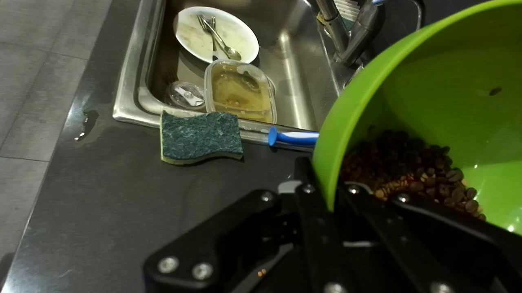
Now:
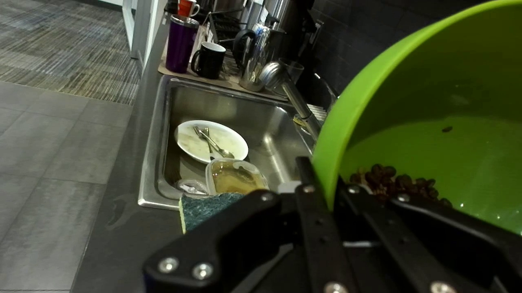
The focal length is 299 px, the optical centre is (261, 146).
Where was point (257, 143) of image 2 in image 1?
[271, 42]
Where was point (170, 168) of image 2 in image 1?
[165, 65]
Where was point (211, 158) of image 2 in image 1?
[214, 57]
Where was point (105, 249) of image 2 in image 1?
[71, 169]
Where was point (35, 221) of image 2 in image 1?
[47, 98]
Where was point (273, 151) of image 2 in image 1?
[288, 53]
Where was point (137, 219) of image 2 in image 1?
[111, 135]
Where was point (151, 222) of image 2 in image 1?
[126, 140]
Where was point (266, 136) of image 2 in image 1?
[283, 34]
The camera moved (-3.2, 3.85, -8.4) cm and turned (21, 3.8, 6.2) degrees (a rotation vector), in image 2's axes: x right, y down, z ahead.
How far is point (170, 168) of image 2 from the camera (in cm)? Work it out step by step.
Match in image 1: (165, 65)
Lens distortion: small
Without the rotation = (165, 65) rotated by (-21, -3.8, -6.2) degrees = (143, 188)
Shift in x = 143 - 170 = -27 px
Pixels from centre = 143 - 261 = -118 px
Depth = (focal length * move right - pixels from centre * move ahead) / shift = (299 * (-3.2) - (-118) * (-8.4)) / (-27) = (-956.8 - 991.2) / (-27) = -1948 / (-27) = 72.1 cm
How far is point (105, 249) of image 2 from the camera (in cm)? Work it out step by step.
Match in image 1: (71, 169)
Lens distortion: small
Without the rotation = (71, 169) rotated by (-21, -3.8, -6.2) degrees = (27, 319)
Shift in x = 27 - 105 = -78 px
Pixels from centre = 27 - 261 = -234 px
Depth = (focal length * move right - pixels from centre * move ahead) / shift = (299 * (-3.2) - (-234) * (-8.4)) / (-78) = (-956.8 - 1965.6) / (-78) = -2922.4 / (-78) = 37.5 cm
